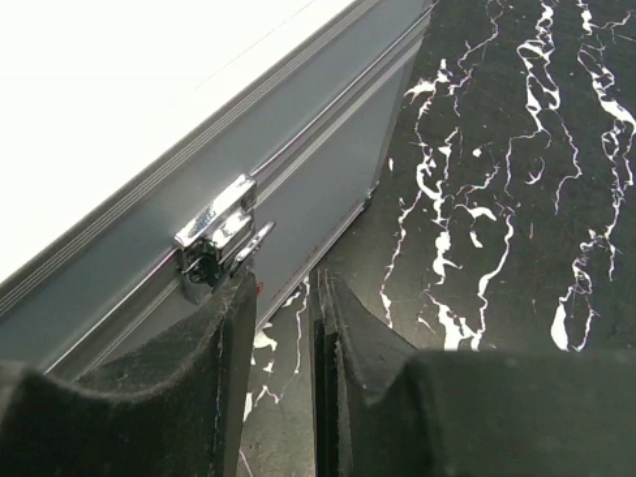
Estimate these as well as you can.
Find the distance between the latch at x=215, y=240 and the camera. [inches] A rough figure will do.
~5 inches
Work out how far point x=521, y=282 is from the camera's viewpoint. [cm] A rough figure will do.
~28 centimeters
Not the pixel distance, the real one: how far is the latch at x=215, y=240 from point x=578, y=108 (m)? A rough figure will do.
~0.32 meters
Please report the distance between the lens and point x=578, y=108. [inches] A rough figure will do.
~14 inches
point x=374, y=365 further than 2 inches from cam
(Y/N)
Y
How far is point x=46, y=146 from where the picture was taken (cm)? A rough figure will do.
~11 centimeters
